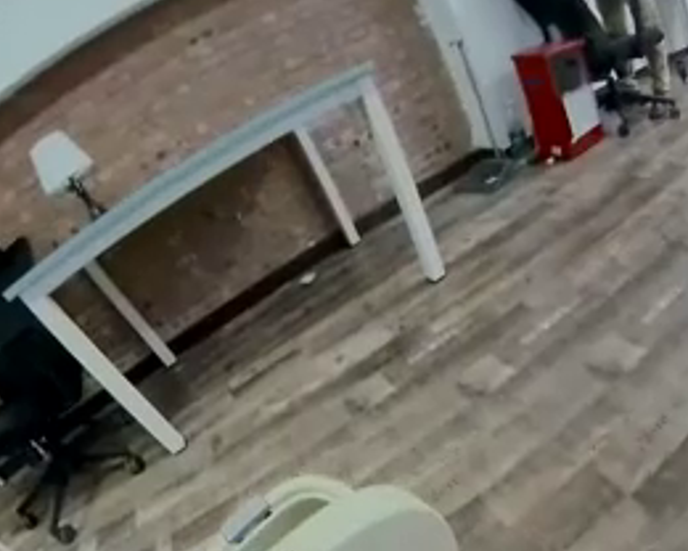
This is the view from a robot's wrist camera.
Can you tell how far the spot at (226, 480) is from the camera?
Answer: About 100.1 cm from the camera.
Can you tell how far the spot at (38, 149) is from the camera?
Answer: About 123.5 cm from the camera.
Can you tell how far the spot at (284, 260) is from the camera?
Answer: About 202.2 cm from the camera.
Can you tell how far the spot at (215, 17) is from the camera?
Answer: About 164.7 cm from the camera.
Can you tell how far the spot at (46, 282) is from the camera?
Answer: About 91.6 cm from the camera.
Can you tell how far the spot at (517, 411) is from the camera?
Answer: About 85.5 cm from the camera.
